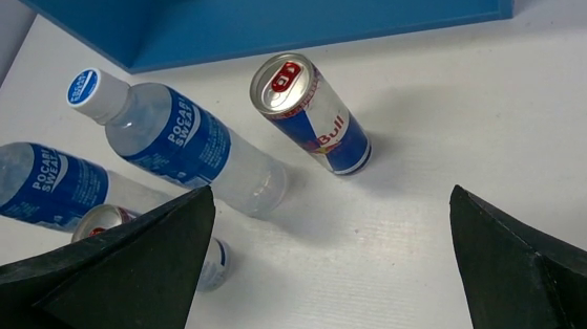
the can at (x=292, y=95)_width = 0.048 m
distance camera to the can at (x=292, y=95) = 0.288 m
